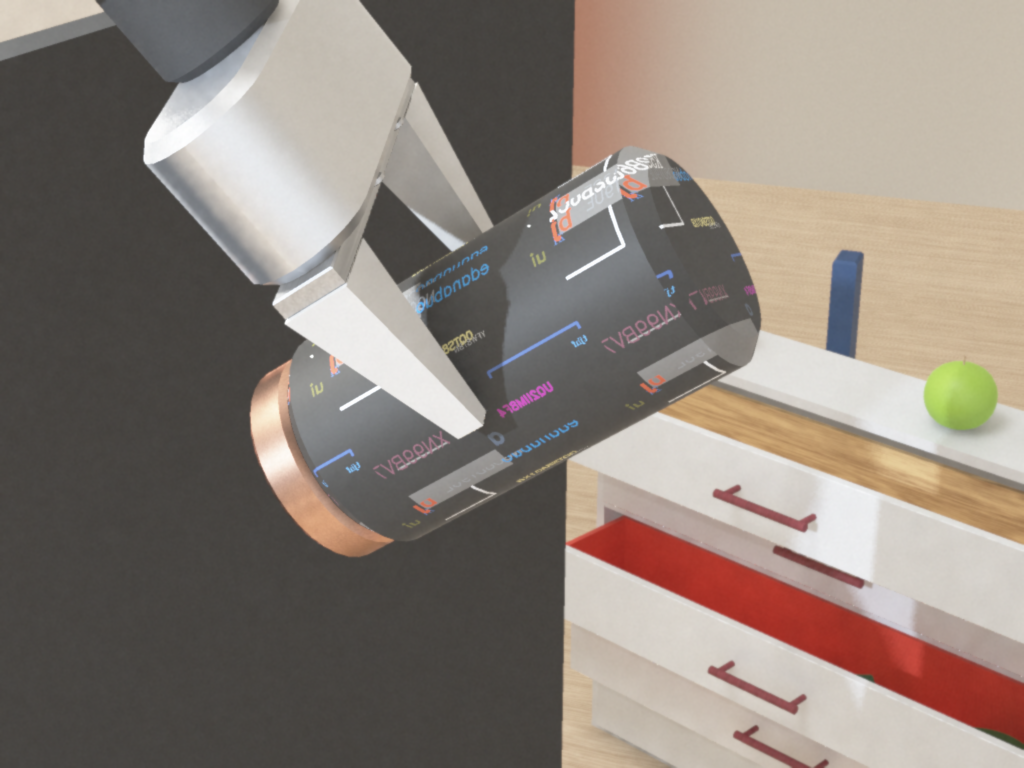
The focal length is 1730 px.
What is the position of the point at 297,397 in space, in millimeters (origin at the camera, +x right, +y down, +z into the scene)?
(-63, 4, 508)

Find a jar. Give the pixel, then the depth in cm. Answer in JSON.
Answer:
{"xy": [531, 346], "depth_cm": 47.2}

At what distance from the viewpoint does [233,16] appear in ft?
1.457

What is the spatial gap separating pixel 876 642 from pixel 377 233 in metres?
1.371

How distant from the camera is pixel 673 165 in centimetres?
49.5

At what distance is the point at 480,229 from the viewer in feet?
1.746

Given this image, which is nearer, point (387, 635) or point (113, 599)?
point (113, 599)

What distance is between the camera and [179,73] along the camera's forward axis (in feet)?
1.482

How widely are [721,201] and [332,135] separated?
15.285 feet

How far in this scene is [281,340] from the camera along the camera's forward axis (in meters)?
0.824

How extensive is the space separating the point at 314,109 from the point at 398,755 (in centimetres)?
67.2

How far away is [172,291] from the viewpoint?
723mm

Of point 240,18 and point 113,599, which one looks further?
point 113,599

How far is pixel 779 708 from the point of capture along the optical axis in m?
2.049

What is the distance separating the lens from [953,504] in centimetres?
197.1

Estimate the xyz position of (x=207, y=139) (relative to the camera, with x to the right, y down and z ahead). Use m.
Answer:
(-0.074, -0.059, 0.418)

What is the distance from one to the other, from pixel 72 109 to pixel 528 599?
0.685m

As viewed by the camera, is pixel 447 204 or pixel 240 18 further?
pixel 447 204
